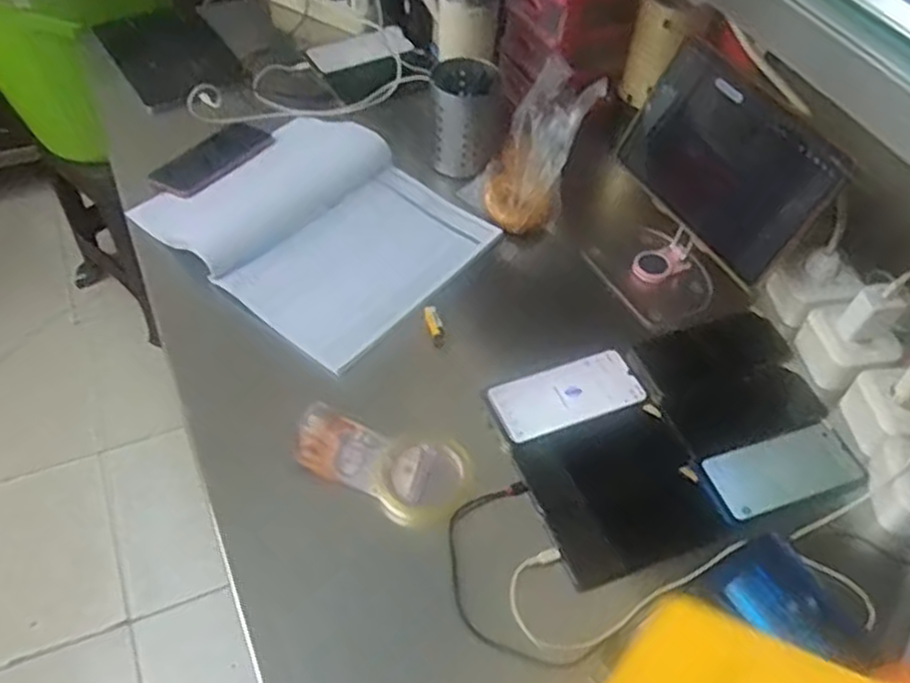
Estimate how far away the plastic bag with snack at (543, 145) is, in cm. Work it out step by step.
Opposite edges: (605, 77), (504, 232)
True span across the line of sight ~ 23.5 cm
Span in pixels = sqrt((605 - 504)**2 + (232 - 77)**2) = 185 px
Focal length ~ 760 px
Depth = focal length * true span / span in pixels = 760 * 23.5 / 185 = 96.5 cm
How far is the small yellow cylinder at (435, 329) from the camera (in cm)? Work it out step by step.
Opposite edges: (425, 306), (442, 345)
True span across the line of sight ~ 4.8 cm
Span in pixels = sqrt((442 - 425)**2 + (345 - 306)**2) = 43 px
Depth = focal length * true span / span in pixels = 760 * 4.8 / 43 = 84.8 cm
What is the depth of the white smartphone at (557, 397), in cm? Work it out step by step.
Opposite edges: (496, 420), (633, 373)
True span across the line of sight ~ 15.2 cm
Span in pixels = sqrt((633 - 496)**2 + (420 - 373)**2) = 145 px
Depth = focal length * true span / span in pixels = 760 * 15.2 / 145 = 79.7 cm
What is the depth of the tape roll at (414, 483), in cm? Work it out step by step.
Opposite edges: (371, 483), (471, 483)
True span across the line of sight ~ 10.1 cm
Span in pixels = 471 - 371 = 100 px
Depth = focal length * true span / span in pixels = 760 * 10.1 / 100 = 76.8 cm
